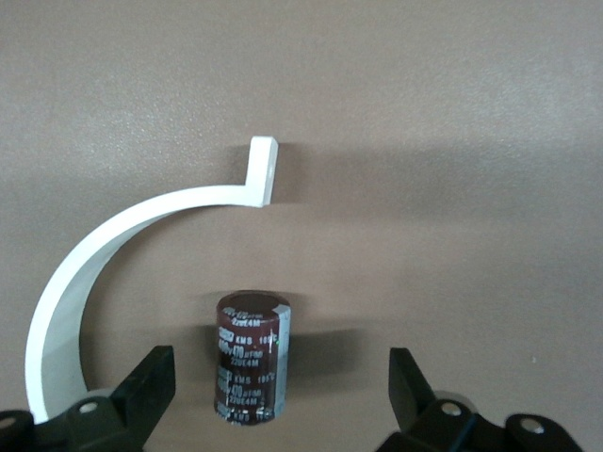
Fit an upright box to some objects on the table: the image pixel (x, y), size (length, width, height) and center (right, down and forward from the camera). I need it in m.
1. brown cylindrical capacitor: [253, 327], [0.046, 0.028, 0.029], [-0.019, 0.052, 0.151] m

